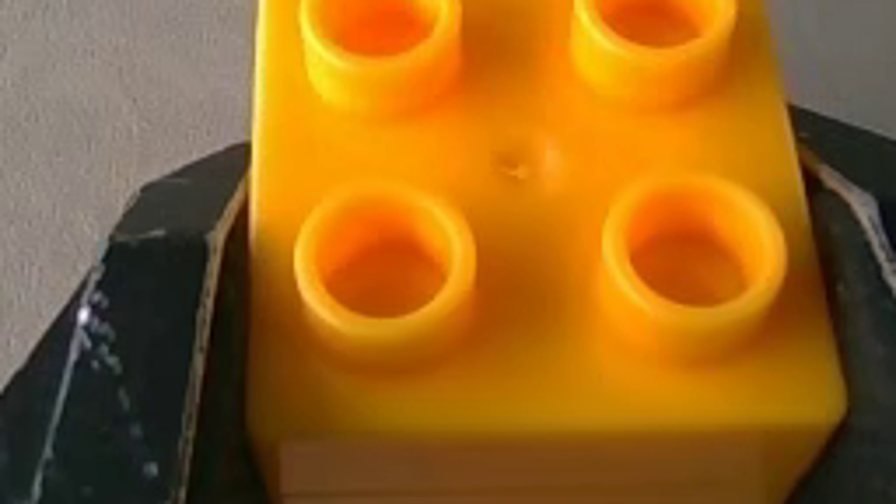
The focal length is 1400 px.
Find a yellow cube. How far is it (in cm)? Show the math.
Position in the image: (533, 271)
Opposite edges: (253, 282), (816, 266)
Size in the image = sqrt((816 - 253)^2 + (282 - 266)^2) = 563 px
True size: about 3.1 cm
Distance from the camera = focal length * true size / size in the image = 1400 * 3.1 / 563 = 7.7 cm
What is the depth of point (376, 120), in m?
0.08
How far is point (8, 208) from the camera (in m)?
0.13
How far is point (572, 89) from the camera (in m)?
0.08
